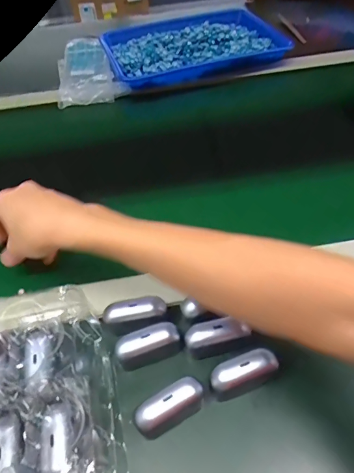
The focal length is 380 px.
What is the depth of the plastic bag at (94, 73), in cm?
70.6
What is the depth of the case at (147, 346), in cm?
33.4
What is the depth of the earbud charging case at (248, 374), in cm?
31.6
